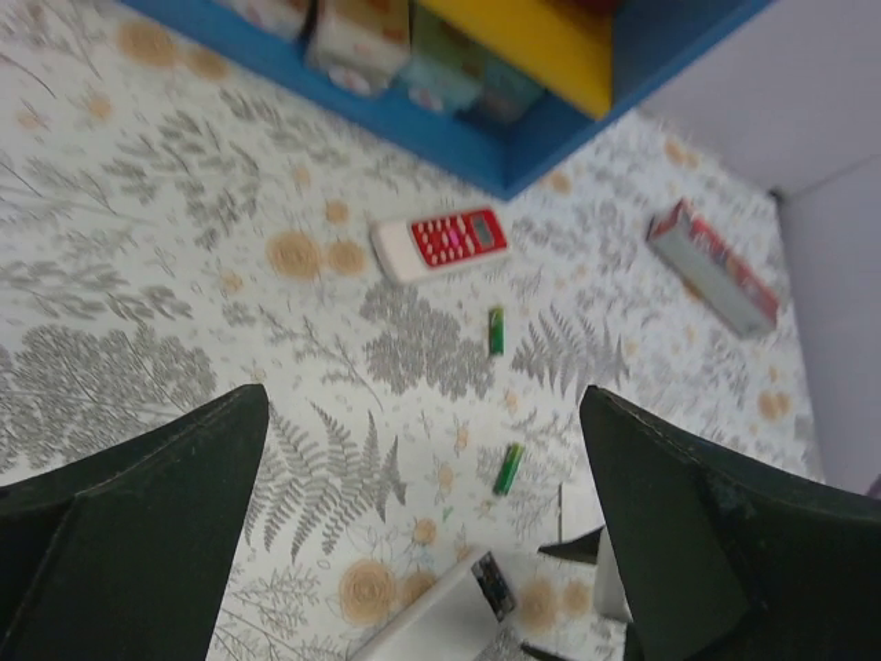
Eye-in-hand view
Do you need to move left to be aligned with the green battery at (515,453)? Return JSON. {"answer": false}
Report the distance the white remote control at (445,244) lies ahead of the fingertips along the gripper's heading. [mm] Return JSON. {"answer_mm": 263}
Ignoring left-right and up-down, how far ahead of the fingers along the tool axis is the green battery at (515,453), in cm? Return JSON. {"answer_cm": 12}
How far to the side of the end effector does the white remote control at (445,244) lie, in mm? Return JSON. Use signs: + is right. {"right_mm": 13}
